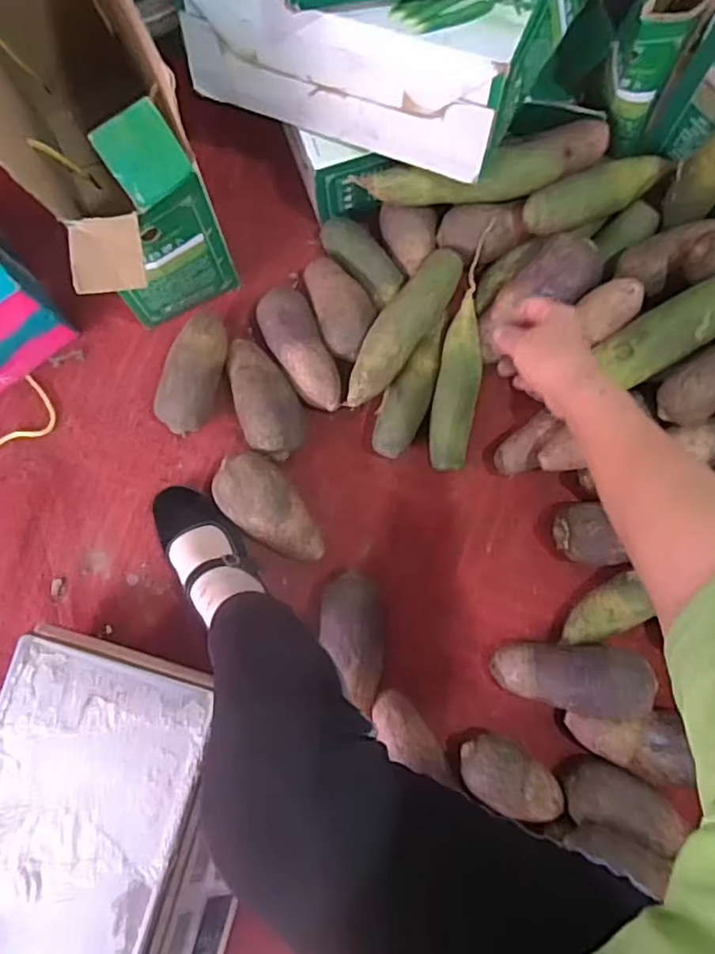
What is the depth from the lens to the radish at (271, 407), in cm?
77.3
